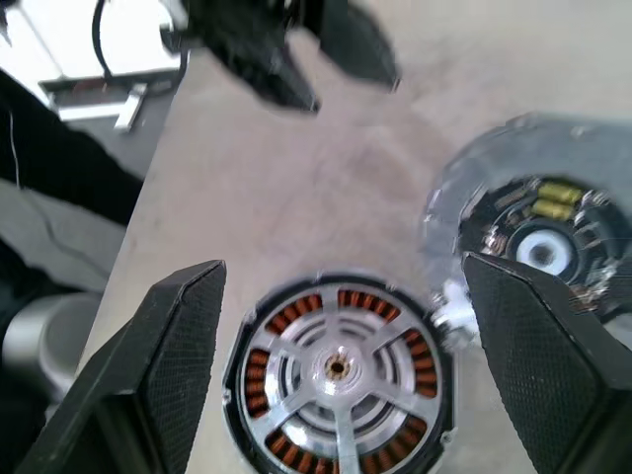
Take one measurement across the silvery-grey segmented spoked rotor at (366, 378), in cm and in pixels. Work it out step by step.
True size ~ 8.1 cm
Endpoints: (240, 378), (441, 378)
Size in pixels = 441 - 240 = 201 px
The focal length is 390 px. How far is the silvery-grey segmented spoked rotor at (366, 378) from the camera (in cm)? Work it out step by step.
Distance from the camera = focal length * true size / size in pixels = 390 * 8.1 / 201 = 15.7 cm
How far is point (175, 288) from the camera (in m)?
0.075
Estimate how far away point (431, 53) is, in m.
0.325
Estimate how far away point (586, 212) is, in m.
0.125
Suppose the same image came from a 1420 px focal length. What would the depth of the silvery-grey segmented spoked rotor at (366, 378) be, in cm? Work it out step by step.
Distance from the camera = focal length * true size / size in pixels = 1420 * 8.1 / 201 = 57.2 cm
